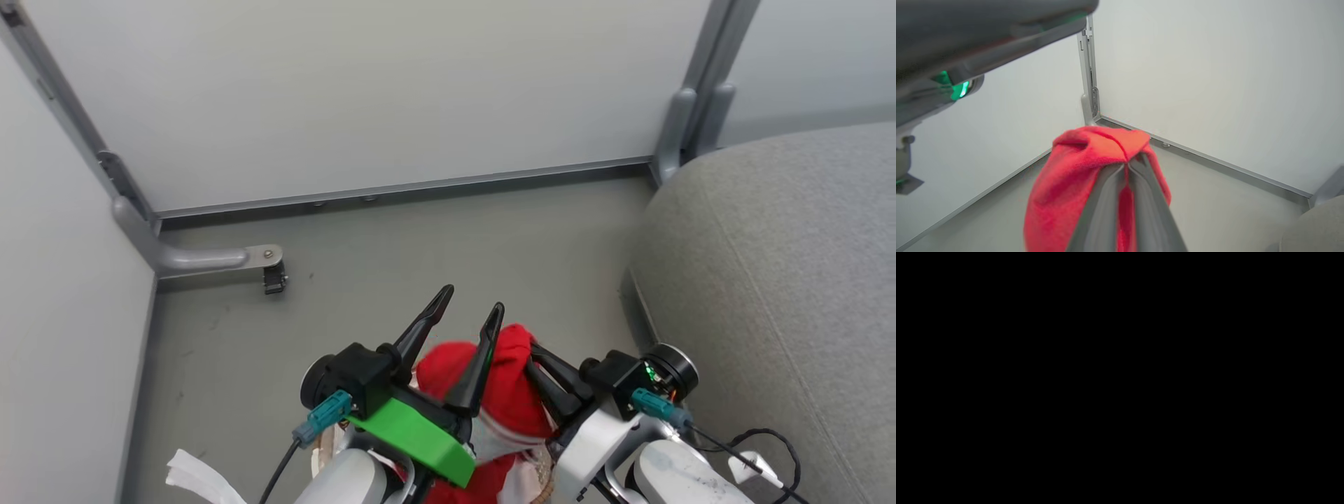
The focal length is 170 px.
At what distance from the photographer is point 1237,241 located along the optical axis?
49.5 centimetres

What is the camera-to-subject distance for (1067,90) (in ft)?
2.28

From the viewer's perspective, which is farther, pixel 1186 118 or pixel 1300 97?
pixel 1186 118

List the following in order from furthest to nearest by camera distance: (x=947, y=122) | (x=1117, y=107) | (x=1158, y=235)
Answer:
(x=1117, y=107) > (x=947, y=122) > (x=1158, y=235)

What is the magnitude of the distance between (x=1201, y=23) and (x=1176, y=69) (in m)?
0.15

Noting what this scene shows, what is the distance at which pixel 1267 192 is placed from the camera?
2.072ft

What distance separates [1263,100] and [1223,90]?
11.6 cm

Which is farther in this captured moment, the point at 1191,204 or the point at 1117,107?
the point at 1117,107

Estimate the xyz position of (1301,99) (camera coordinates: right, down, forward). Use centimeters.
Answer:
(50.4, -7.3, 45.4)

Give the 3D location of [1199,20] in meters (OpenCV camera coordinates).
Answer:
(0.240, -0.315, 0.508)

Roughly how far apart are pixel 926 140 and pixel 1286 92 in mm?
947

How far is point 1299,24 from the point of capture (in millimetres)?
393

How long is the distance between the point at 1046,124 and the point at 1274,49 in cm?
76.0

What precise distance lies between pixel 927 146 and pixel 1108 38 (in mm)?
671

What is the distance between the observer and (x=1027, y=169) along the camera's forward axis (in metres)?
0.74

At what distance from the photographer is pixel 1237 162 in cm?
64.0

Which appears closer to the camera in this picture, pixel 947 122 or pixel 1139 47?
pixel 947 122

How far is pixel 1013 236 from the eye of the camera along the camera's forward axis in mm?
512

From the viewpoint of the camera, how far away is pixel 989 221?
547 millimetres

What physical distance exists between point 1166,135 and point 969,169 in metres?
0.72

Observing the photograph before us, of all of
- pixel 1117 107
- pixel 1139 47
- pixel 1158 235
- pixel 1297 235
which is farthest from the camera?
pixel 1117 107

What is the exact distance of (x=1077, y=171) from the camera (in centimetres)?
8.1

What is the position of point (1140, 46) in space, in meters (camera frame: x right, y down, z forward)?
(0.080, -0.299, 0.649)
